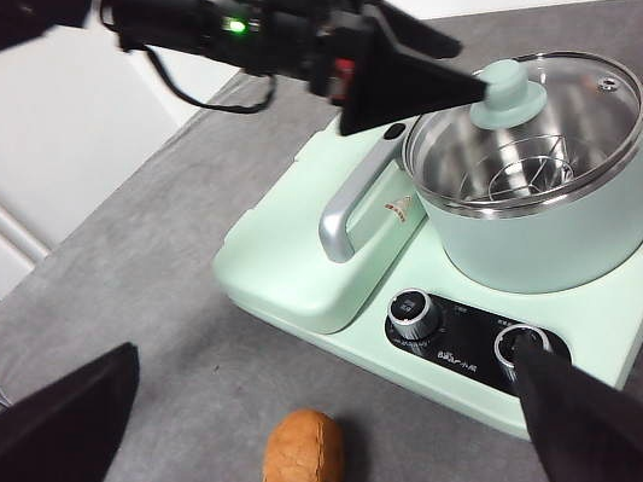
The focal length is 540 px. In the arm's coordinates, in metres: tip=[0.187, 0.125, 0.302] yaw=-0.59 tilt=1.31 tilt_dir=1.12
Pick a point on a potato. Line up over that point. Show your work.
Potato: pixel (303, 464)
Spot straight below the gripper: below the image
Gap right in the image ~ -0.132 m
Gap up in the image ~ 0.120 m
Image right, in the arm's axes = (cos(yaw), sin(yaw)) = (cos(-0.59), sin(-0.59)) = (0.831, -0.556)
Image up, in the arm's axes = (-sin(yaw), cos(yaw)) = (0.556, 0.831)
Move = gap right * image right + gap up * image up = -0.132 * (0.831, -0.556) + 0.120 * (0.556, 0.831) = (-0.043, 0.173) m
Target = tip + move = (0.187, 0.125) + (-0.043, 0.173) = (0.144, 0.298) m
Length of the move = sqrt((-0.043)**2 + 0.173**2) = 0.178 m
Already lined up (within 0.02 m)? 0.178 >= 0.02, so no
